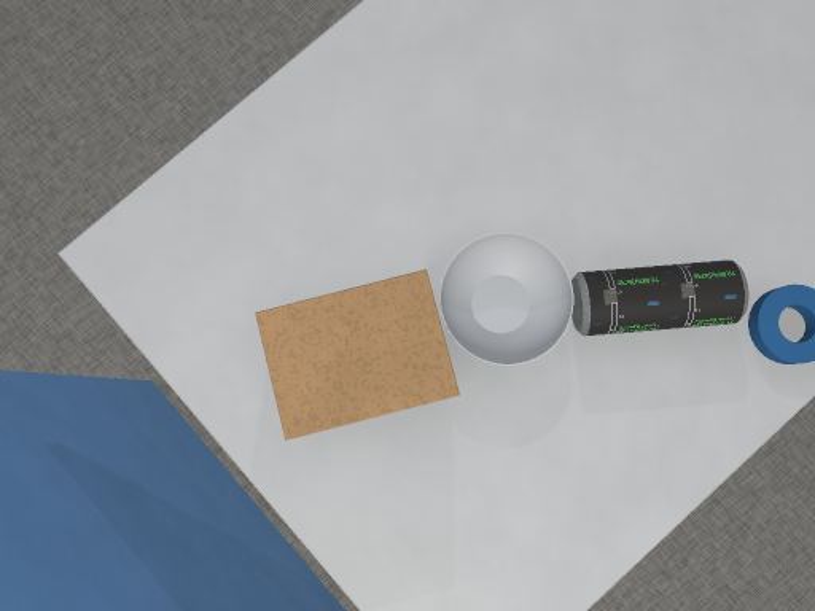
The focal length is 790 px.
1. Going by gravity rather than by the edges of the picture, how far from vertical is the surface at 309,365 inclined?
90 degrees.
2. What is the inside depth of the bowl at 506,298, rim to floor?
3.9 cm.
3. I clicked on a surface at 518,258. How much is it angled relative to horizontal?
43 degrees.
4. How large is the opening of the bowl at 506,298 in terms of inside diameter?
10.6 cm.
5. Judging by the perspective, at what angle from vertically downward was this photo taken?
7 degrees.
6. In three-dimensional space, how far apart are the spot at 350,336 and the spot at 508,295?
16.1 cm.
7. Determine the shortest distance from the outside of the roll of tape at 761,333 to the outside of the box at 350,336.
26.1 cm.
